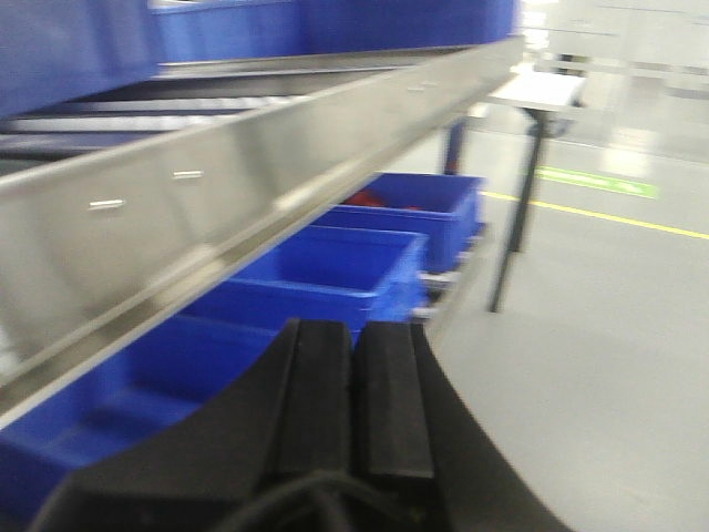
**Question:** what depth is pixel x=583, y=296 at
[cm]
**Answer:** Its depth is about 200.1 centimeters.

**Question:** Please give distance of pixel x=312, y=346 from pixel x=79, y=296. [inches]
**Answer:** Close to 7.8 inches.

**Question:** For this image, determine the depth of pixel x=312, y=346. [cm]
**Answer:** The camera is 10.8 centimeters from pixel x=312, y=346.

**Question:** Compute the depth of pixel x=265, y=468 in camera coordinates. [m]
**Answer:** Looks like 0.069 meters.

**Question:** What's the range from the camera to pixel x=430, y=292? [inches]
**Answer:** 49.3 inches.

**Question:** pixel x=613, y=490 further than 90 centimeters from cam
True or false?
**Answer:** True

